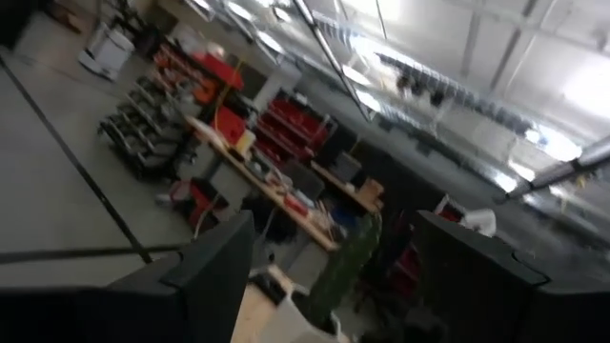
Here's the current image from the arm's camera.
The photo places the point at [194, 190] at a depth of 3.08 meters.
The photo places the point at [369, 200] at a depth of 4.94 meters.
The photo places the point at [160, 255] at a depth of 2.34 meters.
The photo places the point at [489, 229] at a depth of 2.32 meters.
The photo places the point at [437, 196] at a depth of 4.69 meters.
